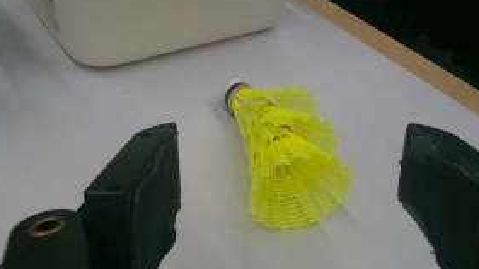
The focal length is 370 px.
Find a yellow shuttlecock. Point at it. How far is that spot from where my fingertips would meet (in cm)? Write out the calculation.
Where the fingertips would meet: pixel (287, 145), depth ≈ 11.2 cm
Yellow shuttlecock: pixel (300, 176), depth ≈ 24.8 cm
Forward = object depth - fingertip depth = 24.8 - 11.2 = 13.6 cm
Right of the fingertips ≈ 1.9 cm
Down from the fingertips ≈ 2.8 cm
Distance = √(forward² + right² + down²) = √(13.6² + 1.9² + 2.8²) = 14.0 cm
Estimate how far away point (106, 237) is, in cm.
6.6
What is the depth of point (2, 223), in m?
0.206
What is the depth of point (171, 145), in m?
0.089
